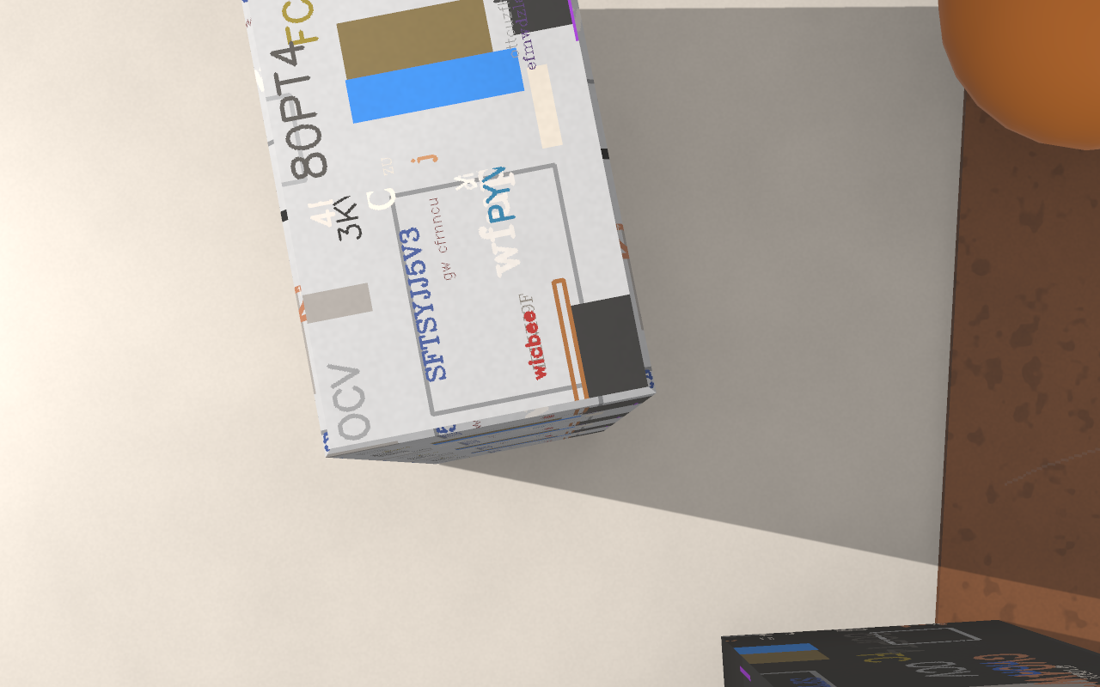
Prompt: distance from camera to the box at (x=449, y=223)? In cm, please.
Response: 17.6

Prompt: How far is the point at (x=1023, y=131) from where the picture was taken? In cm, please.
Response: 32.5

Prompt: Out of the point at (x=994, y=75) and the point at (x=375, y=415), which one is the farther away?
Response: point at (x=994, y=75)

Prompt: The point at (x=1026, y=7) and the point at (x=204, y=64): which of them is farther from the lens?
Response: point at (x=204, y=64)

